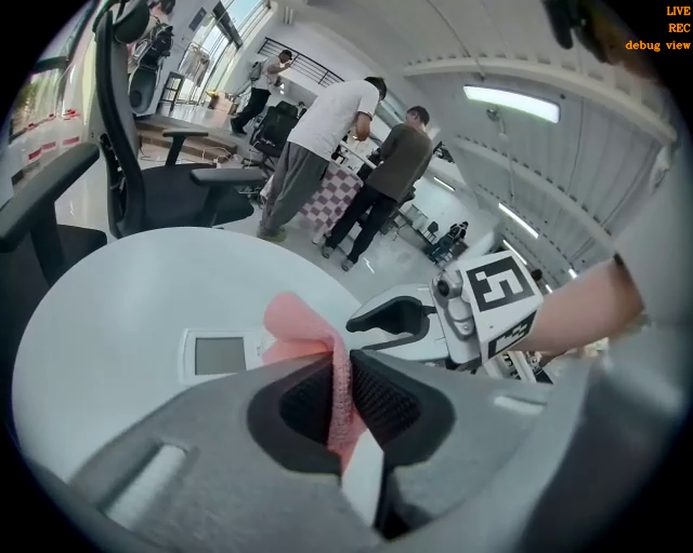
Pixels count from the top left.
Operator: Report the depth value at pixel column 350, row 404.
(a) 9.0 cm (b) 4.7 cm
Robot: (a)
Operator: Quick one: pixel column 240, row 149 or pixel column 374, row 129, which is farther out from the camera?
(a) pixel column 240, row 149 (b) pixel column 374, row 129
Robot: (b)
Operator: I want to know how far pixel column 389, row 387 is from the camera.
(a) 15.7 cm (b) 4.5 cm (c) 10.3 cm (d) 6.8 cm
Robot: (d)
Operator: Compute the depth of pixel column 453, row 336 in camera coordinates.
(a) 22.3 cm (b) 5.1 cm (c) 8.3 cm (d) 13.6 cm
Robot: (d)
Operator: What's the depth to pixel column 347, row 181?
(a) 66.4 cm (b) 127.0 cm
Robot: (b)
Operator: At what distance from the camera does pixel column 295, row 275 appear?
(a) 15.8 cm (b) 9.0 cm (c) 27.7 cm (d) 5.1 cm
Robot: (c)
